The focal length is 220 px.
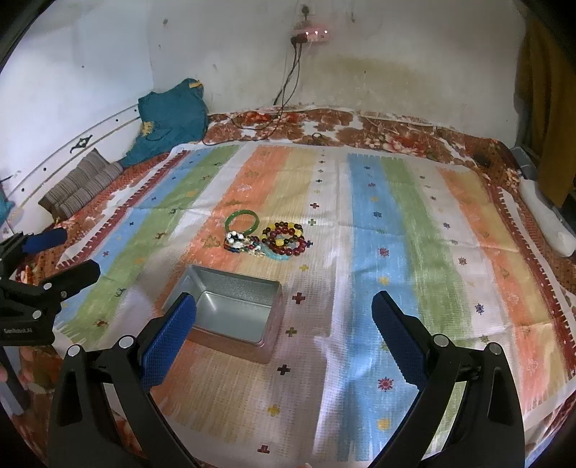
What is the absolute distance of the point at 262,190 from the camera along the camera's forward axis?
0.552m

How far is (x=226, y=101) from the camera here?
1.005 meters

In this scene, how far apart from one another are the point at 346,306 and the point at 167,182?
63.7 centimetres

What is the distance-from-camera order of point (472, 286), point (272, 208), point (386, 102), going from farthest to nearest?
1. point (386, 102)
2. point (272, 208)
3. point (472, 286)

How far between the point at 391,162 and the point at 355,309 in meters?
0.559

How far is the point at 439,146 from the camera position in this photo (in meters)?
0.707

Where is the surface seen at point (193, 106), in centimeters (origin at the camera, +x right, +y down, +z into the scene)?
(-49.6, -68.3, 94.6)

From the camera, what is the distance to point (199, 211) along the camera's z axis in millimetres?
498

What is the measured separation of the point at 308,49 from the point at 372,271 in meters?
0.983

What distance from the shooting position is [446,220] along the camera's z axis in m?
0.444

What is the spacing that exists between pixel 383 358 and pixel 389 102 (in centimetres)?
103.2

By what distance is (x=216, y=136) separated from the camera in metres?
0.875

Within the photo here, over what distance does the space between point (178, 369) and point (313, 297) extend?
0.743ft

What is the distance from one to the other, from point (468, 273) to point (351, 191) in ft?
1.114

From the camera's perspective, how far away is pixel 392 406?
0.632ft

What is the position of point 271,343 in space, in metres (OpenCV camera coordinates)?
(-0.020, 0.135, 0.254)

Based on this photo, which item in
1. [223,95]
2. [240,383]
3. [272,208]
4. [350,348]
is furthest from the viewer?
[223,95]

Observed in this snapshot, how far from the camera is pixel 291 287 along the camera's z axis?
13.59 inches

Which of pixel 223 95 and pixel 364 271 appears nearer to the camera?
pixel 364 271

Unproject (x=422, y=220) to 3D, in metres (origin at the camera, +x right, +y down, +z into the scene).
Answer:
(0.314, -0.036, 0.448)

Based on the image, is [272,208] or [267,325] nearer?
[267,325]

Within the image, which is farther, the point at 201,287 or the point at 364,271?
the point at 364,271

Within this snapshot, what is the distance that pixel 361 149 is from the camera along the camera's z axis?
28.71 inches
